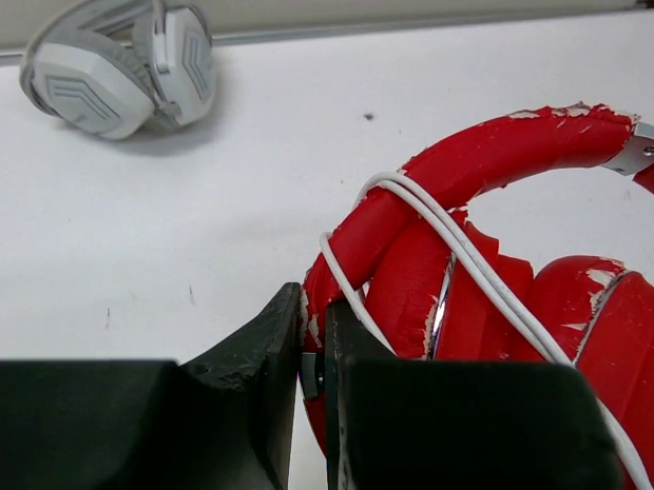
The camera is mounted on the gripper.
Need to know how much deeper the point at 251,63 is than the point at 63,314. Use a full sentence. The range offset of the point at 251,63 beyond the point at 63,314 is 6.5 in.
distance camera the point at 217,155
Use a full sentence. The camera's distance to the point at 217,155 comes out to 16.1 in.
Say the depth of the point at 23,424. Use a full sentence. The photo places the point at 23,424 at a depth of 1.3 in.
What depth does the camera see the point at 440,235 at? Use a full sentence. The camera sees the point at 440,235 at a depth of 4.8 in.
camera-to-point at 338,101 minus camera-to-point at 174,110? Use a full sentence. Compared with the point at 174,110, the point at 338,101 is farther from the lens by 3.6 in.
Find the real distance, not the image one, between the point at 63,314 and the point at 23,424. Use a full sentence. The distance separating the point at 63,314 and the point at 23,424 is roughly 13.3 in.
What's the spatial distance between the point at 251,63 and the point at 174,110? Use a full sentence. The direct distance between the point at 251,63 and the point at 174,110 works out to 6.1 in.
